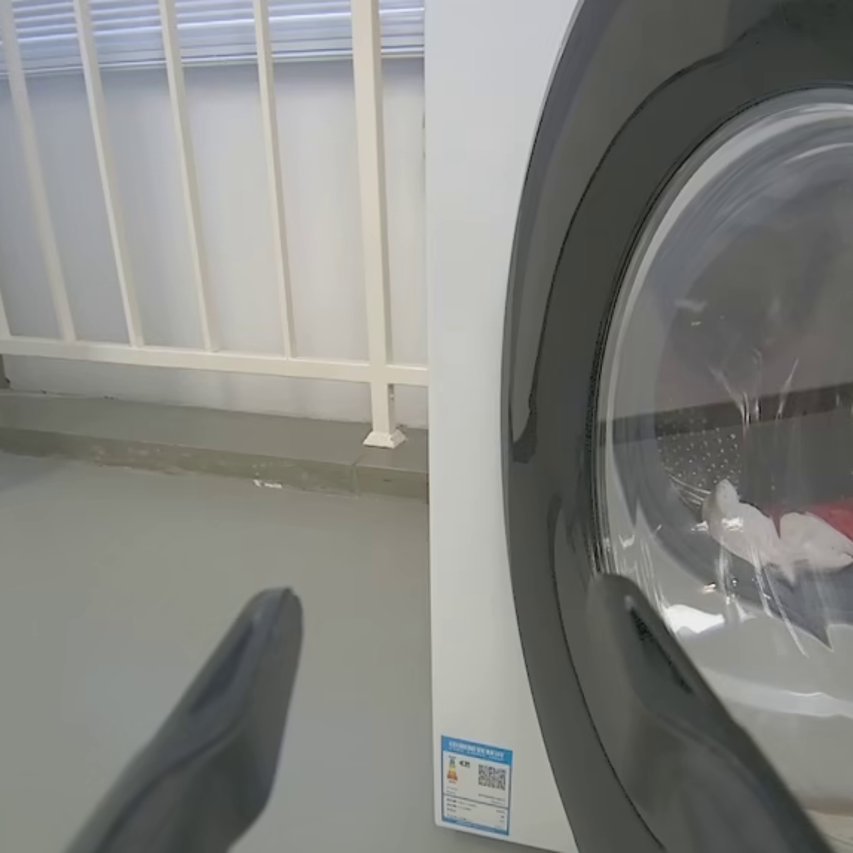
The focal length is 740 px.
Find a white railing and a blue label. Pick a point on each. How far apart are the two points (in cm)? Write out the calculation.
White railing: pixel (183, 177), depth ≈ 114.8 cm
Blue label: pixel (474, 783), depth ≈ 62.7 cm
Gap across the image ≈ 85.0 cm
Depth gap = 114.8 - 62.7 = 52.1 cm
Straight-line distance = √(gap across the image² + depth gap²) = √(85.0² + 52.1²) = 99.7 cm
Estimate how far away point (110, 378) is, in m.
1.457
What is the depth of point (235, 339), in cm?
129.2
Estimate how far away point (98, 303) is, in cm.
132.4
